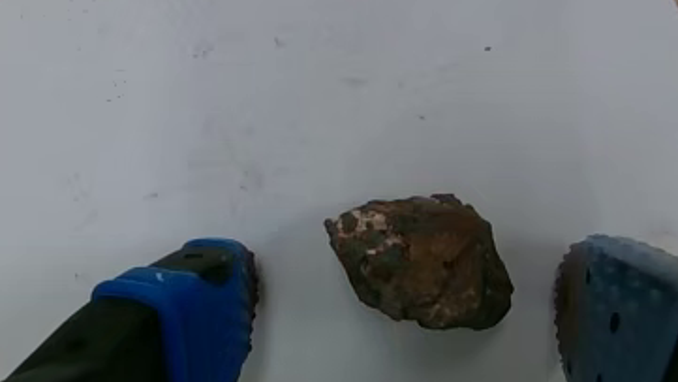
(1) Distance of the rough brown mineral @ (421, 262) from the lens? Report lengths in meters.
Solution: 0.097 m
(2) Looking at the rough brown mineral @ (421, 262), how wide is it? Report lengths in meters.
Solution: 0.021 m
